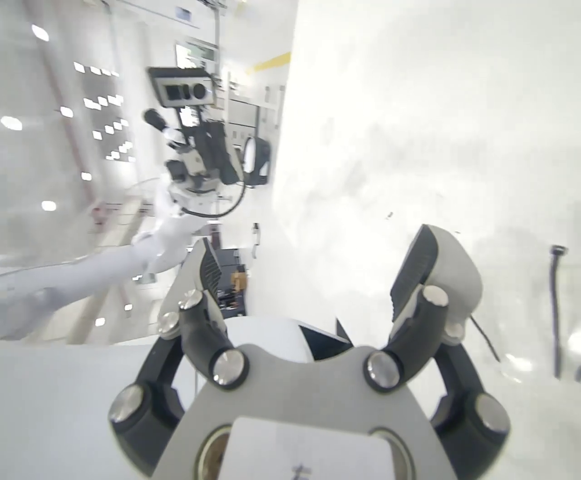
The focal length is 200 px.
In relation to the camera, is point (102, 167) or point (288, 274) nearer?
point (288, 274)

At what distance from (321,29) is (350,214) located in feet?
1.209

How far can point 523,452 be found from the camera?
5.46 inches

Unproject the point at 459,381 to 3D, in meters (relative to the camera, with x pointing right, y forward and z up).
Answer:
(0.048, 0.064, -0.050)

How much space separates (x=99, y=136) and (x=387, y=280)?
7887 mm

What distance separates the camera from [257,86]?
126.30 inches

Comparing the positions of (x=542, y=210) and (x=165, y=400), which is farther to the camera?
(x=542, y=210)

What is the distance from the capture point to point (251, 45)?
344.6cm

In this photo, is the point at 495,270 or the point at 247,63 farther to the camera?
the point at 247,63

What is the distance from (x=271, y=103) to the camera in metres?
2.653

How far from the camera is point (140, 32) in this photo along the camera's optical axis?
5.018 meters

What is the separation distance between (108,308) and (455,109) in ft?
21.705

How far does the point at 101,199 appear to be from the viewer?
5.696 m

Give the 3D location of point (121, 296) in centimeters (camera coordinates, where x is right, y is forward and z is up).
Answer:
(-434.0, 472.0, -166.8)

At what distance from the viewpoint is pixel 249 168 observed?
260.0cm

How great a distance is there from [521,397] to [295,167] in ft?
1.541

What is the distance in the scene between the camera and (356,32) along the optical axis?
0.980 feet
